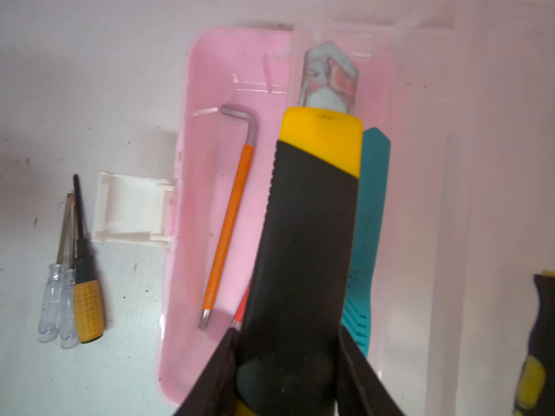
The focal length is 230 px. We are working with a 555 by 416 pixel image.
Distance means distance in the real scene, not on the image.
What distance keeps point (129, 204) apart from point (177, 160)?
1.92 inches

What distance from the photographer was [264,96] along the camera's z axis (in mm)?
241

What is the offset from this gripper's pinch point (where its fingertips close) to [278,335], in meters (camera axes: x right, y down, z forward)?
(-0.001, -0.010, -0.016)

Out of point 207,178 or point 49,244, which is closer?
point 207,178

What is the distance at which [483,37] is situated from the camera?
230 mm

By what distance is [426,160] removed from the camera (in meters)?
0.231

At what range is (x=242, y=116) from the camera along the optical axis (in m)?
0.239

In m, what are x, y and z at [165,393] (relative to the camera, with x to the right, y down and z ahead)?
(-0.083, 0.130, 0.175)

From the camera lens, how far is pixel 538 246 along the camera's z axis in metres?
0.221

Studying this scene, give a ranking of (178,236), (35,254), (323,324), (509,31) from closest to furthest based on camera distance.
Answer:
(323,324) < (178,236) < (509,31) < (35,254)

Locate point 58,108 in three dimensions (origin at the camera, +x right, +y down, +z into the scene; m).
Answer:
(-0.241, -0.104, 0.262)

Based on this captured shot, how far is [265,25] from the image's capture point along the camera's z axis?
0.246m

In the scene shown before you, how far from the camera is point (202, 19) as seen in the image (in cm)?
25.2

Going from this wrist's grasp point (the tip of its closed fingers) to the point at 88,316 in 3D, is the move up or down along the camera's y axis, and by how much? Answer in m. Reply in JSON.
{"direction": "down", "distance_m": 0.051}

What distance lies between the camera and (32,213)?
263 millimetres

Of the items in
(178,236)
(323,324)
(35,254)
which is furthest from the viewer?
(35,254)

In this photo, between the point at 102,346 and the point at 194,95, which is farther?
the point at 102,346

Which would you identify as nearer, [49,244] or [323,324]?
[323,324]

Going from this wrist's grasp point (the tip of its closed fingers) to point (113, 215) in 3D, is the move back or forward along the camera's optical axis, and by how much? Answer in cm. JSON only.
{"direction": "forward", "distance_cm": 8.4}

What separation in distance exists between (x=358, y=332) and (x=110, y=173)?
0.660 feet

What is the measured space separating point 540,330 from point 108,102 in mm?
372

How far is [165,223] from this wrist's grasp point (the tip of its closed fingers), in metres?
0.126

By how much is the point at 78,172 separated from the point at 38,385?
0.223m

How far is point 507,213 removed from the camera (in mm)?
224

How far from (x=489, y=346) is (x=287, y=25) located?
365 millimetres

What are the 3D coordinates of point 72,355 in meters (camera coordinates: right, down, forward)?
(-0.222, 0.150, 0.258)

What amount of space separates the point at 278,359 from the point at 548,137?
32.4 cm
